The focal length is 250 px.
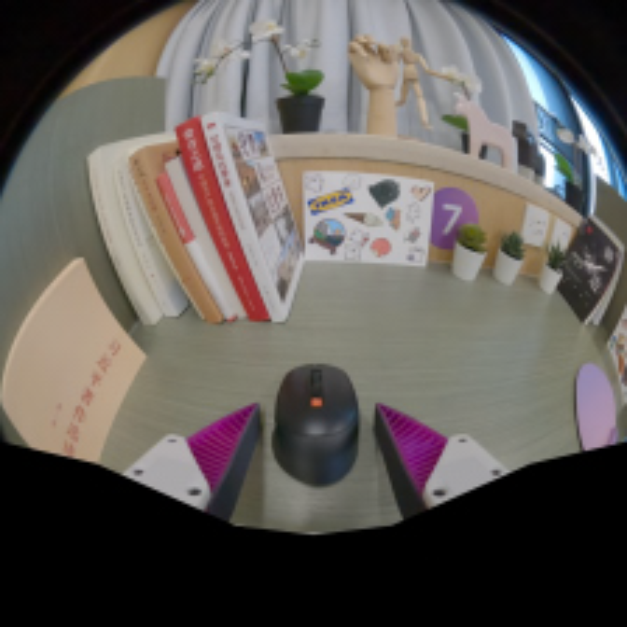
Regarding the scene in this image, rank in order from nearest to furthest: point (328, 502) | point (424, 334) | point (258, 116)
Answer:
1. point (328, 502)
2. point (424, 334)
3. point (258, 116)

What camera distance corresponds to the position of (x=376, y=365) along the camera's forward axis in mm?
242

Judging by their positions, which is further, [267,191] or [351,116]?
[351,116]

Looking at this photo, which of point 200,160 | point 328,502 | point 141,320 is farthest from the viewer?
point 141,320

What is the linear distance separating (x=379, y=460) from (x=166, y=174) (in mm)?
324

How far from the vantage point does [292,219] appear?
0.370 meters

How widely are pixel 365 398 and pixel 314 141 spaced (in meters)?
0.350

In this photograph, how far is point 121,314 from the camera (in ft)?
0.858

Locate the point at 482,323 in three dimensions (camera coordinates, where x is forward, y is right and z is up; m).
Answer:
(0.281, 0.234, -0.015)

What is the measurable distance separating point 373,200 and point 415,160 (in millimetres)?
99

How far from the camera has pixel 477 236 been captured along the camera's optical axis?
0.324m

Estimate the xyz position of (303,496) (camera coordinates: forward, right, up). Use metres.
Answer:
(0.145, -0.008, -0.138)

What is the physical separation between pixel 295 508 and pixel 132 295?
1.024ft

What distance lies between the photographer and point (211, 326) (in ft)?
0.966

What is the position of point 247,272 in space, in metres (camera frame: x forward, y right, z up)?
(0.250, -0.070, 0.042)

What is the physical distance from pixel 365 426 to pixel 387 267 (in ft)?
0.911

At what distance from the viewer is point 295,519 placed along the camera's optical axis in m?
0.130

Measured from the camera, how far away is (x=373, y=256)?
394mm

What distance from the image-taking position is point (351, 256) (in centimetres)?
39.8

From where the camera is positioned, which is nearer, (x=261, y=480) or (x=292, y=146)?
(x=261, y=480)

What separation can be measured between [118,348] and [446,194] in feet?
1.705

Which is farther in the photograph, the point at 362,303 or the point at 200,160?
the point at 362,303

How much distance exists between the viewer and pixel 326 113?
0.474 metres
